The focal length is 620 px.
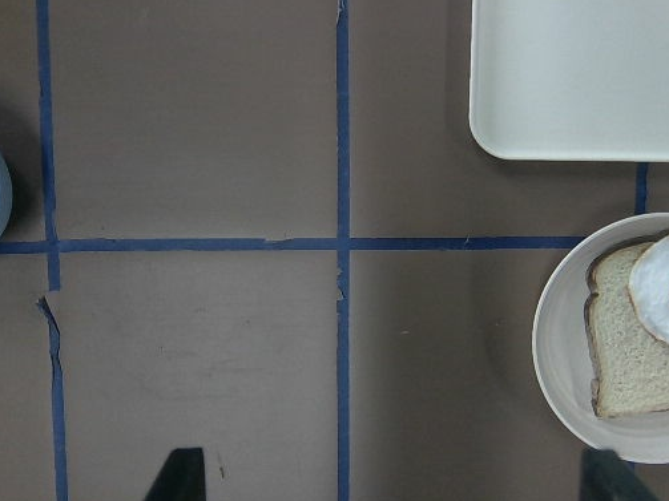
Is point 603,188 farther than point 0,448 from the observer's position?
No

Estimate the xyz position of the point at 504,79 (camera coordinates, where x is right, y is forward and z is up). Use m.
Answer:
(0.135, 0.485, 0.136)

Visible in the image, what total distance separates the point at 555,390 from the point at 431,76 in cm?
26.8

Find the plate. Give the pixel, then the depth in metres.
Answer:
[563,374], 0.497 metres

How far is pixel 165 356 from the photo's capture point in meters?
0.514

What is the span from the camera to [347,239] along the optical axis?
502 mm

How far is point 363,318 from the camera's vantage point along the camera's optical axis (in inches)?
19.97

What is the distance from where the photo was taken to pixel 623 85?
0.483m

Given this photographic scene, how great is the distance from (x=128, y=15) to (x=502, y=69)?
300 mm

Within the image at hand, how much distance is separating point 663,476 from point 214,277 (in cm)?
40.8

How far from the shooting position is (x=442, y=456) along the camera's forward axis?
0.516 m

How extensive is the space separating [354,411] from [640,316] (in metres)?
0.239

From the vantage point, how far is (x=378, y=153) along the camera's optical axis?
49.5cm

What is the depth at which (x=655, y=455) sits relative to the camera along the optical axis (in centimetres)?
48.8

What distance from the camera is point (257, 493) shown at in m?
0.523

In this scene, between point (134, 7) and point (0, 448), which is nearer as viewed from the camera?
point (134, 7)

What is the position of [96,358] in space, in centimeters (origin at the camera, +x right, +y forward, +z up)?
(-19.8, 51.6, -9.0)
